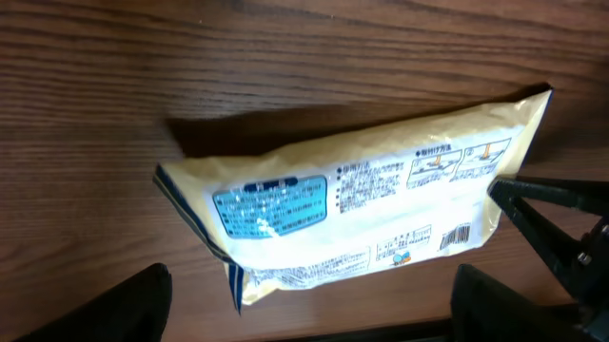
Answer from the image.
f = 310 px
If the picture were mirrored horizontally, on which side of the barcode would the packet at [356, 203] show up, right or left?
right
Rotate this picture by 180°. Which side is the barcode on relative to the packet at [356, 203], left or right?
left
